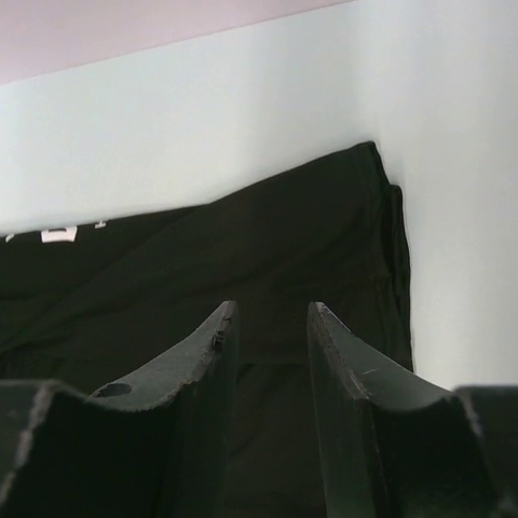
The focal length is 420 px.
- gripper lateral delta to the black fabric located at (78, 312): left 20.3 centimetres
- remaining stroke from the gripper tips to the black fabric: 15.2 centimetres
